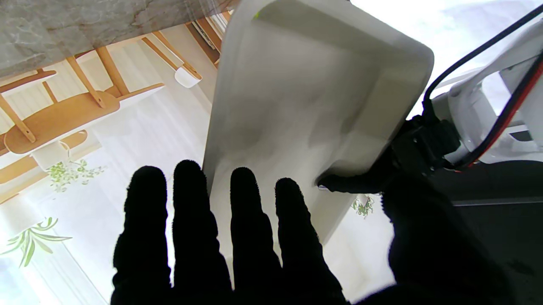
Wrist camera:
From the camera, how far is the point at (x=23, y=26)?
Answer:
Close to 28.9 centimetres.
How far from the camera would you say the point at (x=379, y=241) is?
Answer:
About 75.0 centimetres.
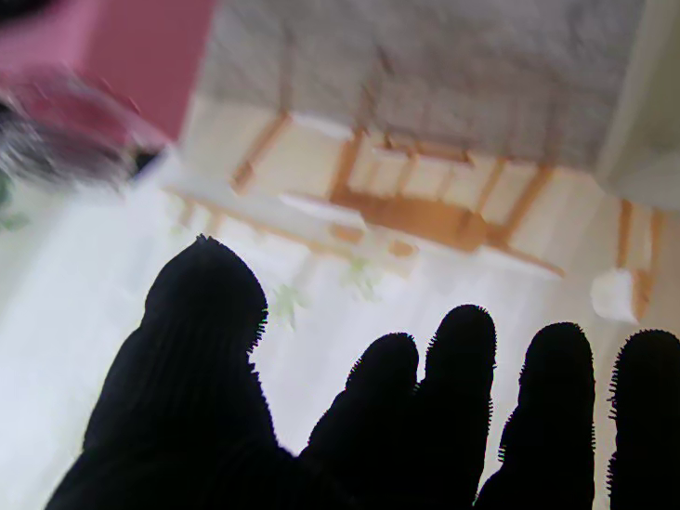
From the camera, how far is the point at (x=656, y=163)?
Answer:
Close to 37.3 centimetres.
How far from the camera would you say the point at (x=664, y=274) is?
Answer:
About 42.9 centimetres.
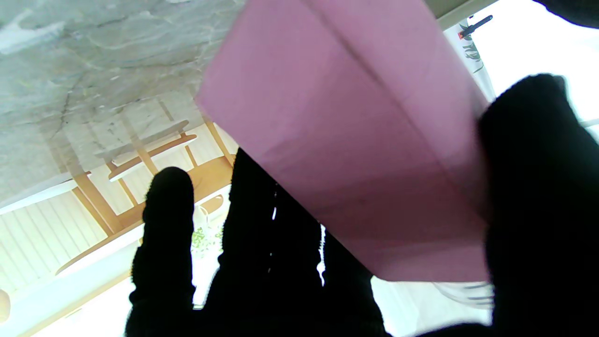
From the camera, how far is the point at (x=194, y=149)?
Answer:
Close to 46.9 centimetres.
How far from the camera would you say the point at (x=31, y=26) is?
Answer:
About 9.4 centimetres.
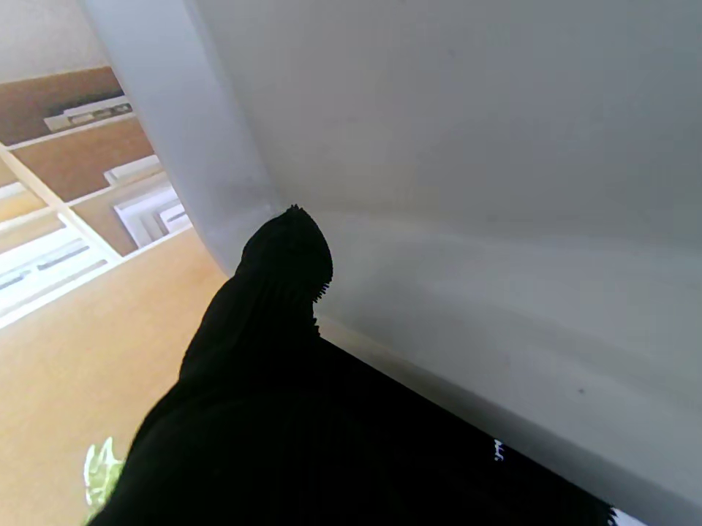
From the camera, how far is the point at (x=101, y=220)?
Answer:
Close to 23.6 centimetres.
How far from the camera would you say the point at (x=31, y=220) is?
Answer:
About 21.4 centimetres.
